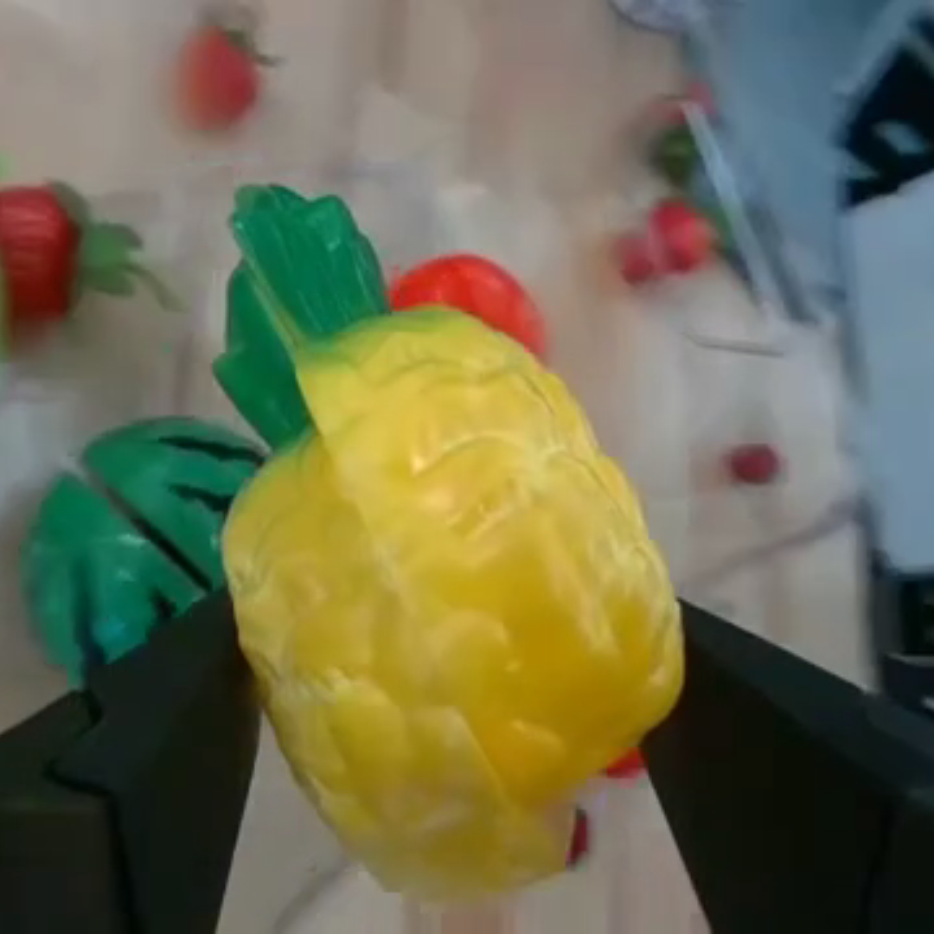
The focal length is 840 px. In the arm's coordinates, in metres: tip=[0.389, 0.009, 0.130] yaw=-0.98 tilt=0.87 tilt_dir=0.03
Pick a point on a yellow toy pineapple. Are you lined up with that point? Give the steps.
Yellow toy pineapple: pixel (457, 613)
Going straight down, the gripper lands at: (442, 622)
Offset right in the picture ≈ -0.022 m
Offset up in the picture ≈ -0.006 m
Picture right, in the arm's axes = (cos(yaw), sin(yaw)) = (cos(-0.98), sin(-0.98)) = (0.557, -0.830)
Picture up, in the arm's axes = (-sin(yaw), cos(yaw)) = (0.830, 0.557)
Move = offset right × picture right + offset up × picture up = -0.022 × (0.557, -0.830) + (-0.006) × (0.830, 0.557) = (-0.017, 0.015) m
Goal = tip + move = (0.389, 0.009) + (-0.017, 0.015) = (0.372, 0.024) m
Distance to move = √((-0.017)² + 0.015²) = 0.023 m
Lined up (within 0.02 m)? 0.023 ≥ 0.02, so no
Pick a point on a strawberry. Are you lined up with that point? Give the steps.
Strawberry: pixel (66, 250)
Going straight down, the gripper lands at: (442, 622)
Offset right in the picture ≈ -0.039 m
Offset up in the picture ≈ 0.097 m
Picture right, in the arm's axes = (cos(yaw), sin(yaw)) = (cos(-0.98), sin(-0.98)) = (0.557, -0.830)
Picture up, in the arm's axes = (-sin(yaw), cos(yaw)) = (0.830, 0.557)
Move = offset right × picture right + offset up × picture up = -0.039 × (0.557, -0.830) + 0.097 × (0.830, 0.557) = (0.059, 0.086) m
Goal = tip + move = (0.389, 0.009) + (0.059, 0.086) = (0.448, 0.095) m
Distance to move = √(0.059² + 0.086²) = 0.104 m
Lined up (within 0.02 m)? 0.104 ≥ 0.02, so no
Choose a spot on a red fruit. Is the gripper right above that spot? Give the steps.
Red fruit: pixel (457, 281)
Going straight down, the gripper lands at: (442, 622)
Offset right in the picture ≈ 0.069 m
Offset up in the picture ≈ 0.120 m
Picture right, in the arm's axes = (cos(yaw), sin(yaw)) = (cos(-0.98), sin(-0.98)) = (0.557, -0.830)
Picture up, in the arm's axes = (-sin(yaw), cos(yaw)) = (0.830, 0.557)
Move = offset right × picture right + offset up × picture up = 0.069 × (0.557, -0.830) + 0.120 × (0.830, 0.557) = (0.138, 0.010) m
Goal = tip + move = (0.389, 0.009) + (0.138, 0.010) = (0.527, 0.019) m
Distance to move = √(0.138² + 0.010²) = 0.138 m
Lined up (within 0.02 m)? 0.138 ≥ 0.02, so no
